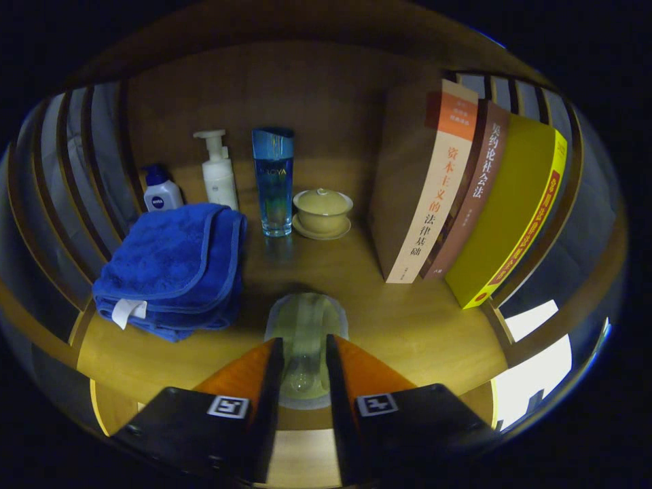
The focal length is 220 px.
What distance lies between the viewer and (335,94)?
0.245 metres

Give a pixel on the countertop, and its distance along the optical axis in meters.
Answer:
(403,325), 0.221 meters

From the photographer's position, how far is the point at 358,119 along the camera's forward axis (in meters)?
0.276

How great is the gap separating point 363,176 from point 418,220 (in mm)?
168

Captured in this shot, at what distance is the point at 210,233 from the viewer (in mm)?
202

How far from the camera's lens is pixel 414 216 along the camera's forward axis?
0.686ft

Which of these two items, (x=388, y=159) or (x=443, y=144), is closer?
(x=443, y=144)

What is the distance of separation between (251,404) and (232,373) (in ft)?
0.102

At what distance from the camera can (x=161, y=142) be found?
0.242 meters

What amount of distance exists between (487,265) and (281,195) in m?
0.281

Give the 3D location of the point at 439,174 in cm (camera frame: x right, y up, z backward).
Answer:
(10.5, 7.3, -17.6)

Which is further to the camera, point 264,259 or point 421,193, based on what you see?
point 264,259

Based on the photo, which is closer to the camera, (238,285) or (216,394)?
(216,394)

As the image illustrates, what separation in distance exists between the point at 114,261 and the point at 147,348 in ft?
0.406

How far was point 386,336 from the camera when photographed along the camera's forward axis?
20.9 centimetres

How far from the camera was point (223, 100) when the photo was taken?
22.4 cm

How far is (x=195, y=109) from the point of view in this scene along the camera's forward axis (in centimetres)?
22.2

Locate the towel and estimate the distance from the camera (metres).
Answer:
[173, 272], 0.173 metres

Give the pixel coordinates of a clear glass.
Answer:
(305, 325)

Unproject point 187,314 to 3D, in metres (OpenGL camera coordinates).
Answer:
(-0.125, -0.073, -0.165)
